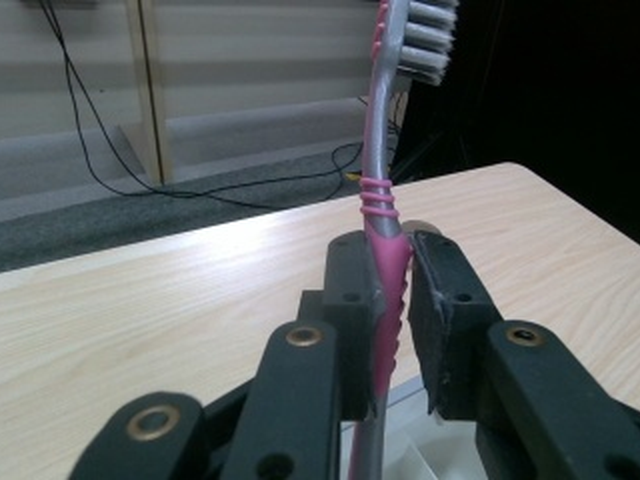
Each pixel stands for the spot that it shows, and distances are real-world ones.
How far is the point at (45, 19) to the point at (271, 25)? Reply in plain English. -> It comes to 0.61 metres.
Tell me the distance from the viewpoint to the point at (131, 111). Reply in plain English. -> It's roughly 1.33 metres from the lens.
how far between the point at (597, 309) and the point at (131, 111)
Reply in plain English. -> Roughly 1.33 metres.
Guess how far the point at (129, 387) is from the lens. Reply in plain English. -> The camera is 0.29 metres from the point at (129, 387).
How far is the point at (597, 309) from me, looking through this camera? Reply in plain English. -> Looks like 0.39 metres.
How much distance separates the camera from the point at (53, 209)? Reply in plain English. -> That's 1.38 metres.
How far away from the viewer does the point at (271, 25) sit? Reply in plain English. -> Maybe 1.40 metres.
